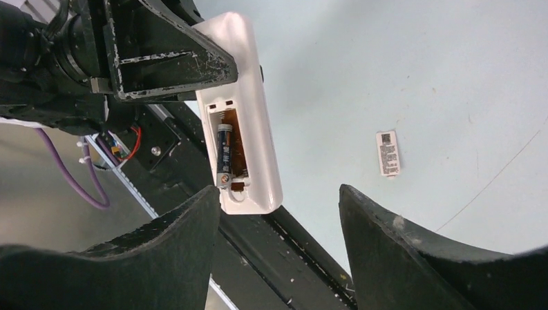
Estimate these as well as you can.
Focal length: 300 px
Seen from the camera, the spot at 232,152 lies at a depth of twenty centimetres.
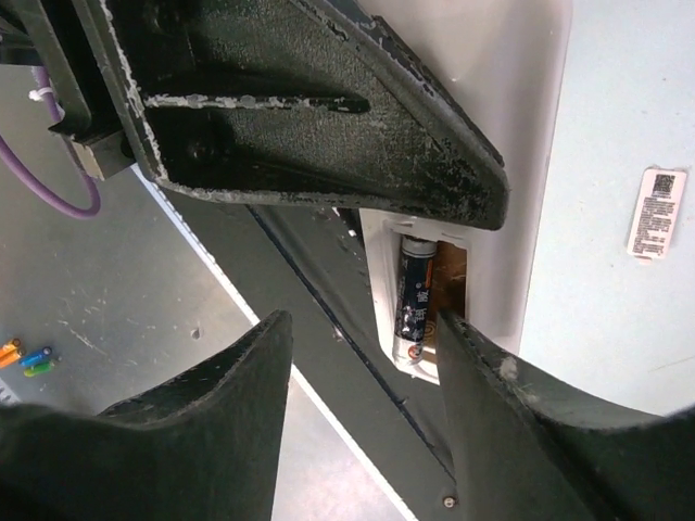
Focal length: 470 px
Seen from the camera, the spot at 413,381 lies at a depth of thirty-nine centimetres.
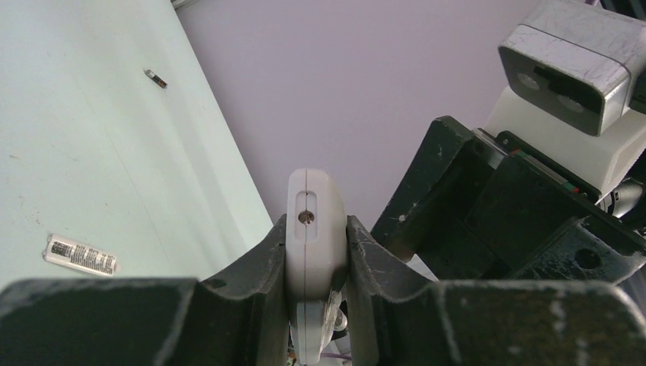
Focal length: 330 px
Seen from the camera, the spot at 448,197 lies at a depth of eighteen centimetres.
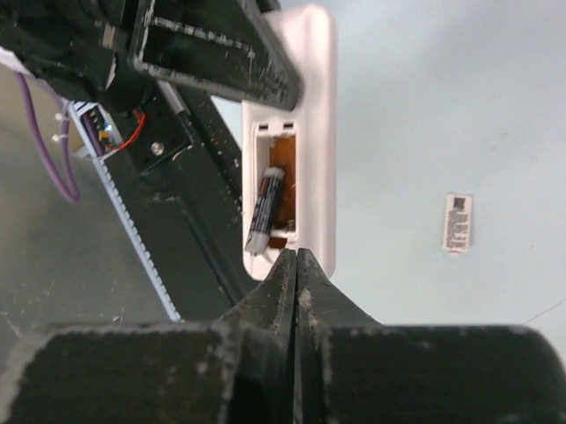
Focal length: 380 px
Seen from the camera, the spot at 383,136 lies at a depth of thirty-nine centimetres.
